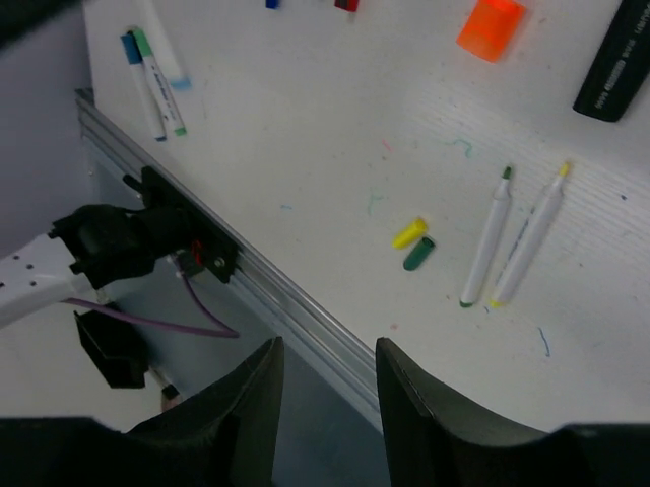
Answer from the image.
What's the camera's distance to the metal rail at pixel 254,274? 19.5 inches
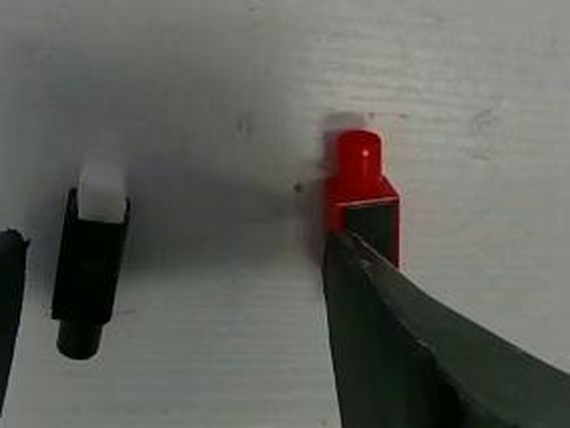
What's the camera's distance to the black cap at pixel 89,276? 6.0 inches
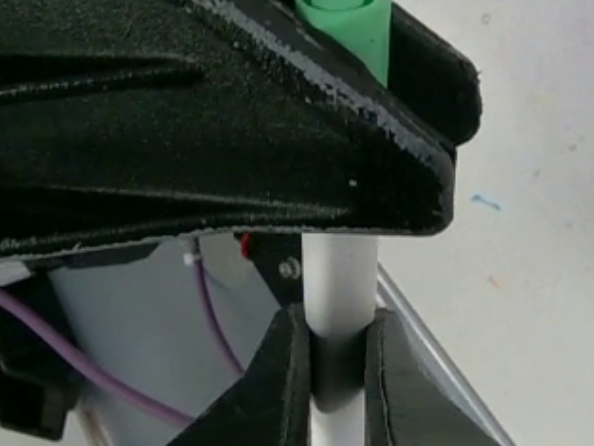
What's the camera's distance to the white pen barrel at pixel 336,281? 4.9 inches
